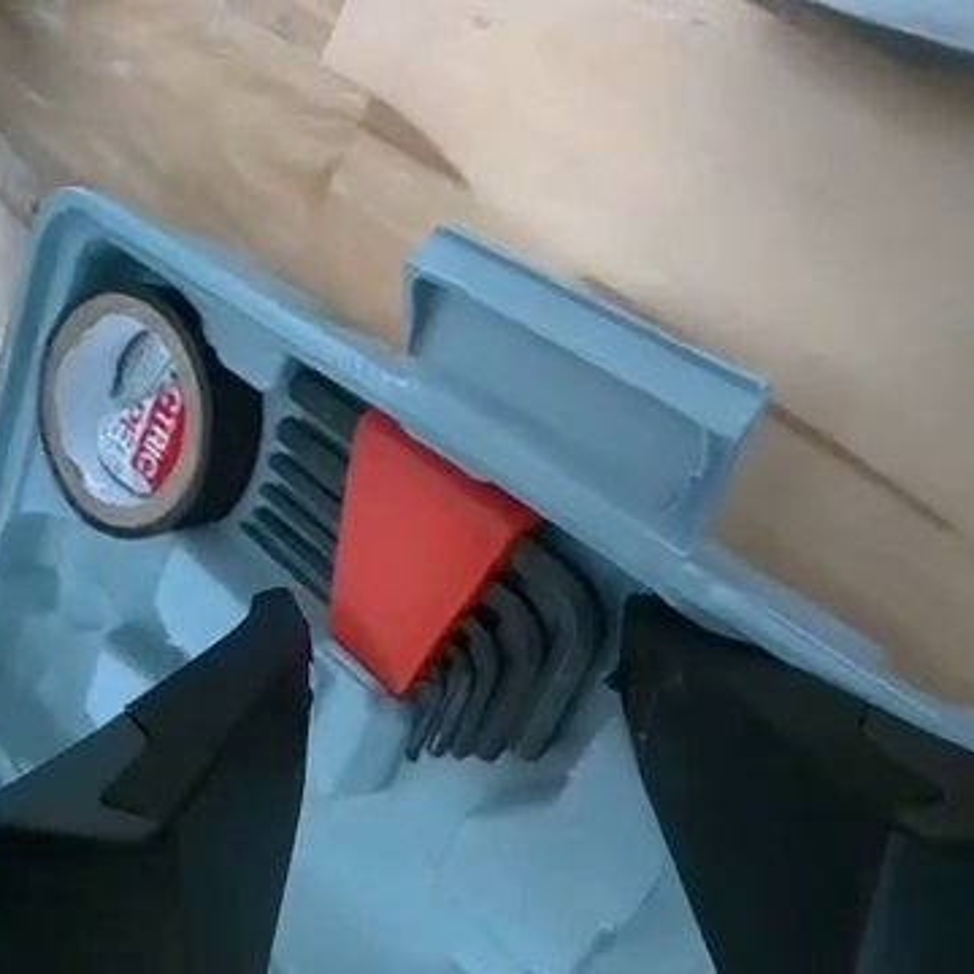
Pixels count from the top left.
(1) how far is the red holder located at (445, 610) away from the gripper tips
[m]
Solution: about 0.007 m
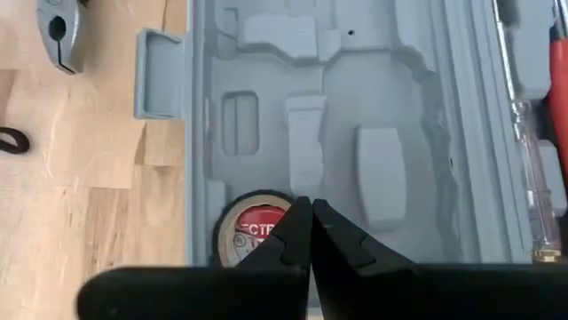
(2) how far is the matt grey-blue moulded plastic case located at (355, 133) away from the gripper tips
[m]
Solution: about 0.053 m
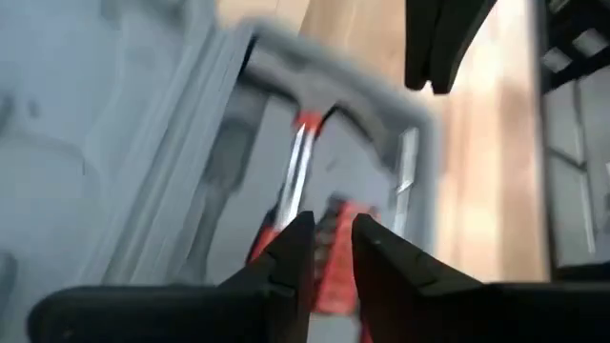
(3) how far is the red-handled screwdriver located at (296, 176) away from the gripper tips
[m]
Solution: about 0.033 m
